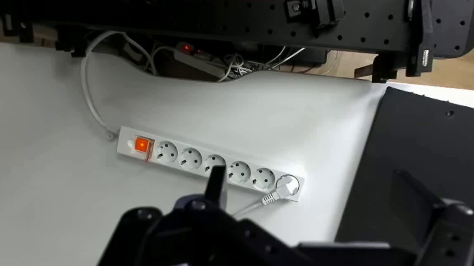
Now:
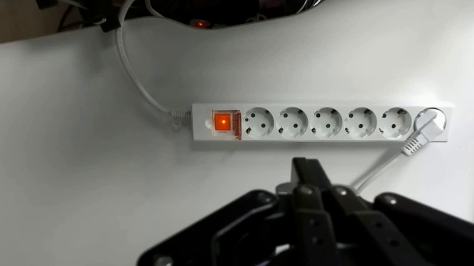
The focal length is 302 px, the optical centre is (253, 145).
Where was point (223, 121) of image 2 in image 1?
[141, 144]
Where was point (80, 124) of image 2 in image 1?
[36, 116]
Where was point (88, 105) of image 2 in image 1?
[47, 104]
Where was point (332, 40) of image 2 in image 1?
[238, 107]
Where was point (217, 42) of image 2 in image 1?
[155, 86]
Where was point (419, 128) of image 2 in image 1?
[277, 187]
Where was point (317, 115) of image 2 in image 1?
[213, 158]
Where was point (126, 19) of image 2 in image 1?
[93, 50]
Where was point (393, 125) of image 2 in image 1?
[266, 180]
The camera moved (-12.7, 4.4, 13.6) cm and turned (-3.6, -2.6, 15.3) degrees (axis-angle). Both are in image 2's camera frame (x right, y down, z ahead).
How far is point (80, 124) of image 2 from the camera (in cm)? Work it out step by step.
In image 1: (36, 116)
Lens distortion: small
Without the rotation = (36, 116) rotated by (3.6, 2.6, -15.3) degrees = (53, 153)
Disparity in y = 153 - 124 = 29 px
Pixels from centre = 153 - 145 = 8 px
Depth = (focal length × move down - pixels from centre × move ahead) / disparity = (302 × 4.4 - 8 × 13.6) / 29 = (1328.8 - 108.8) / 29 = 1220 / 29 = 42.1 cm
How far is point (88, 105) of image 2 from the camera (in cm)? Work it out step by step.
In image 1: (47, 104)
Lens distortion: small
Without the rotation = (47, 104) rotated by (3.6, 2.6, -15.3) degrees = (60, 139)
Disparity in y = 139 - 105 = 34 px
Pixels from centre = 139 - 145 = -6 px
Depth = (focal length × move down - pixels from centre × move ahead) / disparity = (302 × 4.4 - (-6) × 13.6) / 34 = (1328.8 - (-81.6)) / 34 = 1410.4 / 34 = 41.5 cm
